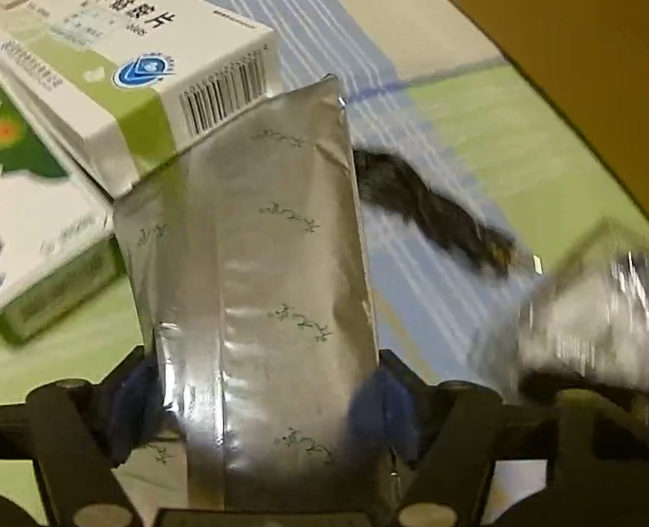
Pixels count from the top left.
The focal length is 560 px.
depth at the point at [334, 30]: 28cm
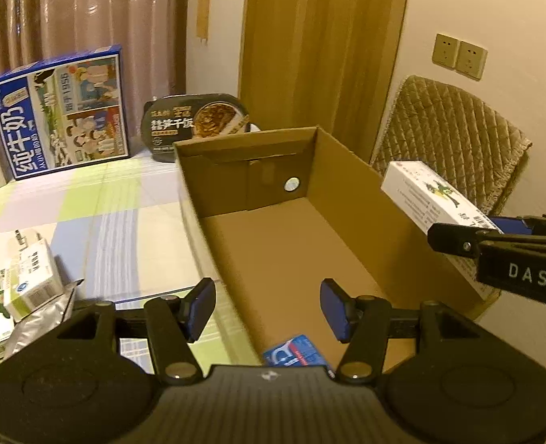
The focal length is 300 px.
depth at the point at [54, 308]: 23cm
